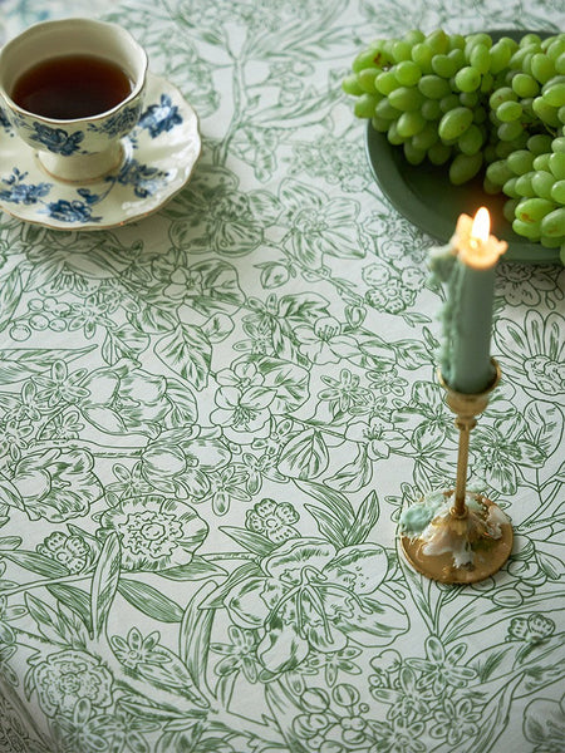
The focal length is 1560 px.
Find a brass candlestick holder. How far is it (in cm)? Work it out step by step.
Position in the image: (458, 515)
Endpoints: (453, 582), (494, 362)
Apparent size = sqrt((494 - 453)^2 + (582 - 362)^2) = 224 px
Physical size: about 12.0 cm
Distance from the camera = focal length * physical size / apparent size = 1560 * 12.0 / 224 = 83.6 cm
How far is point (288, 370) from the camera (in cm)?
91.8
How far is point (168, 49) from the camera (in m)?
1.10
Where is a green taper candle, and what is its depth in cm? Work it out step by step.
Position in the image: (467, 303)
Endpoints: (466, 393), (481, 207)
Apparent size = sqrt((481 - 466)^2 + (393 - 207)^2) = 187 px
Physical size: about 8.6 cm
Distance from the camera = focal length * physical size / apparent size = 1560 * 8.6 / 187 = 71.7 cm
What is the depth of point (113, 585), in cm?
83.6
